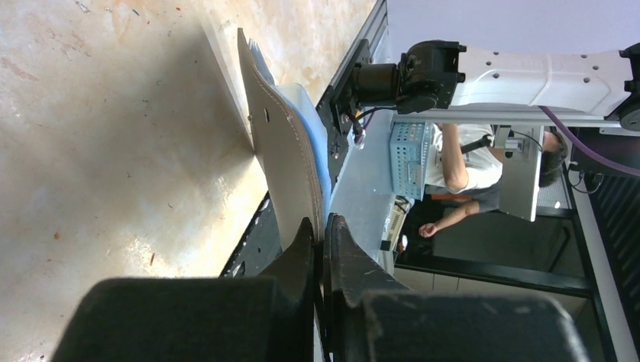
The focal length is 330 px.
When you look at this picture and think about how far things are from the camera, which would you say is nearer, pixel (47, 82) or pixel (151, 166)?
[1] pixel (47, 82)
[2] pixel (151, 166)
1

Compute the depth of pixel (373, 47) in camera coordinates.
[1] 374 mm
[2] 637 mm
2

closer one? pixel (132, 121) / pixel (492, 236)
[1] pixel (492, 236)
[2] pixel (132, 121)
2

Pixel (383, 45) and pixel (155, 84): which is further from the camera?
[1] pixel (155, 84)
[2] pixel (383, 45)
2

Work out how far pixel (155, 84) is from pixel (132, 121).
[1] 25 mm
[2] 49 mm
1

